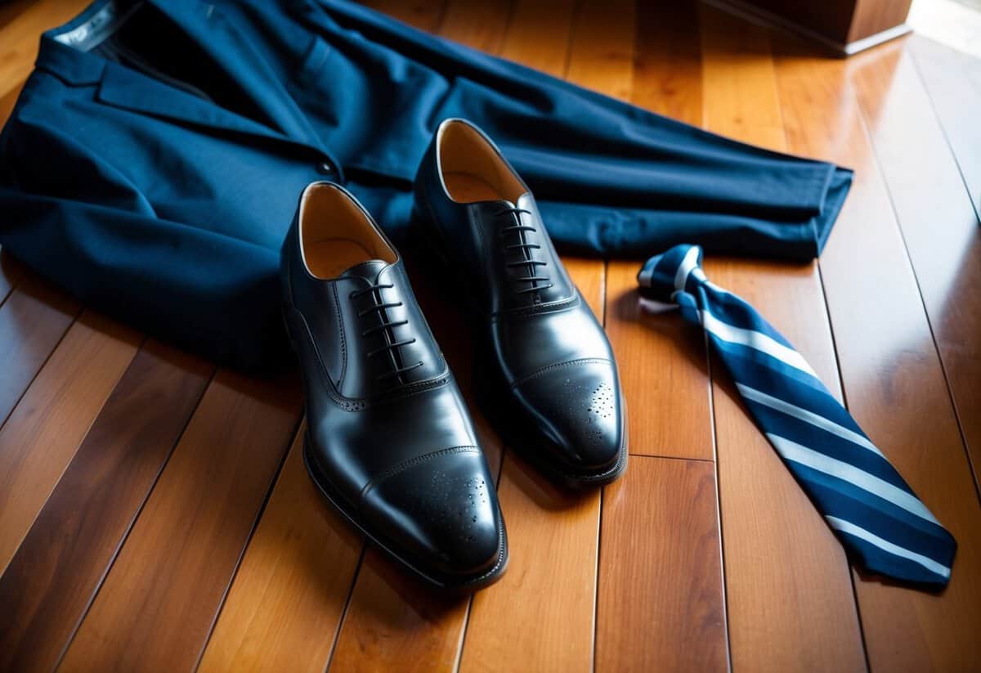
From the image, the width of the tied shoelace at column 384, row 327 is estimated at 3 centimeters.
From the image, the width of the black leather oxford shoe at column 384, row 401 is estimated at 9 centimeters.
From the image, the width of the shoe toe cap at column 441, row 513 is estimated at 8 centimeters.
